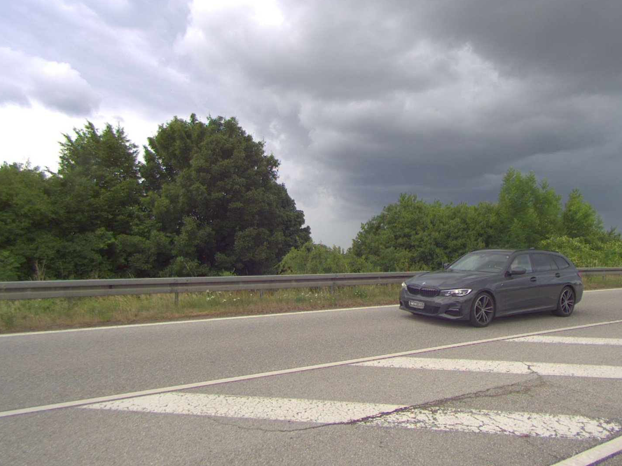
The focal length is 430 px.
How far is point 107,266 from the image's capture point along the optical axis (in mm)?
19533

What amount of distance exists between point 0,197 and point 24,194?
3.90 ft

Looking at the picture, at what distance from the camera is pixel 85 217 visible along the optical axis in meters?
19.2

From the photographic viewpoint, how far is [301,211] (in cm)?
4240

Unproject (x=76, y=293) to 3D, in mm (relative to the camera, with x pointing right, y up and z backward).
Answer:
(-4357, -1079, -8028)

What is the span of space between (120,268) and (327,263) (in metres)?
11.5

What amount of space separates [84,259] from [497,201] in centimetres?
1925

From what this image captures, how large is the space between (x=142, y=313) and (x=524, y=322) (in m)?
7.29

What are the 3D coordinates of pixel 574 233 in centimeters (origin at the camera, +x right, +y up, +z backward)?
(1665, -4, -2712)

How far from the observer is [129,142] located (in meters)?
22.9

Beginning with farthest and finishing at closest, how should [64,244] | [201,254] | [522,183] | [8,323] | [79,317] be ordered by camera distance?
[201,254] → [522,183] → [64,244] → [79,317] → [8,323]

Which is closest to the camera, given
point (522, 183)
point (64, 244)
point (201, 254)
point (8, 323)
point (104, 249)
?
point (8, 323)

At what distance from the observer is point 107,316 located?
25.7 feet

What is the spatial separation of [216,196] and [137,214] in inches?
161

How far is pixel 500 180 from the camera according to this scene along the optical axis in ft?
70.6

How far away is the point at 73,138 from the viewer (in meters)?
21.4

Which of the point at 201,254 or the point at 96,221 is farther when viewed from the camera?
the point at 201,254

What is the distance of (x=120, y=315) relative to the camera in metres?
7.91

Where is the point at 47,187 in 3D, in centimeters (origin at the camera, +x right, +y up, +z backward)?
(-1076, 176, -1770)

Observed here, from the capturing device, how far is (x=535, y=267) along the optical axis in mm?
9452

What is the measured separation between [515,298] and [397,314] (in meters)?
2.37

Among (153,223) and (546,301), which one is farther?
(153,223)
